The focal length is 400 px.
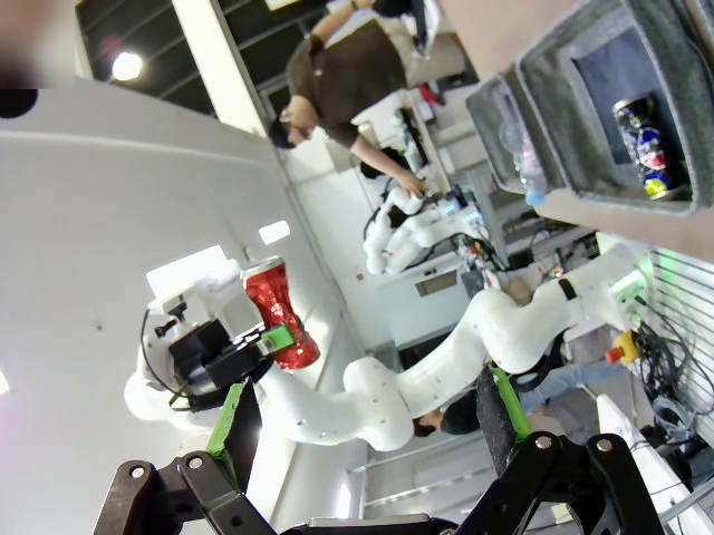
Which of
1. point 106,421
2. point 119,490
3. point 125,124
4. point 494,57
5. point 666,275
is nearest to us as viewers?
point 119,490

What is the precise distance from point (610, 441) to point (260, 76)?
6.04m

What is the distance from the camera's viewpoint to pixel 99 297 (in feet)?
6.15

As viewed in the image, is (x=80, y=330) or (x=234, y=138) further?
(x=234, y=138)

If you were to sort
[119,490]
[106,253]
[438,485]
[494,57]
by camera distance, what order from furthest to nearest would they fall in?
[438,485] → [106,253] → [494,57] → [119,490]

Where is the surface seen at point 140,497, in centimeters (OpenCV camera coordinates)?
(-5.3, 5.5, 8.1)

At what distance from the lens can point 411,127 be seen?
7.548 feet

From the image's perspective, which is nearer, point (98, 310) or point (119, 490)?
point (119, 490)

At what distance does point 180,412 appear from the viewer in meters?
0.53

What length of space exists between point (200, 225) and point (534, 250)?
2576 millimetres

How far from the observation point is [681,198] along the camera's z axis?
1.039 feet

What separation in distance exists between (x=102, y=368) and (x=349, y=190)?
4.93 meters

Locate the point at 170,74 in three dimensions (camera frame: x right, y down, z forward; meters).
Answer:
(-2.440, -2.670, 4.549)

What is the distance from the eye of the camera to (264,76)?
5.22 m

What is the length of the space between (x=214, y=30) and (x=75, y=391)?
4968 millimetres

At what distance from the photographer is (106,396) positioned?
5.368ft

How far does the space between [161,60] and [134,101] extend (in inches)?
82.28

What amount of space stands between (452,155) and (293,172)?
3.44 m

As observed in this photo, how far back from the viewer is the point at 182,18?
14.475 feet

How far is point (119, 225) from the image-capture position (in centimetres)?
225.7

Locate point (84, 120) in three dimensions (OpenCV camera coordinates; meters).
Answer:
(-1.845, -1.060, 2.206)

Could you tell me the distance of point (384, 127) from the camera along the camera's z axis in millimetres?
6087

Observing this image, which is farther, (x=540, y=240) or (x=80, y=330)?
(x=540, y=240)
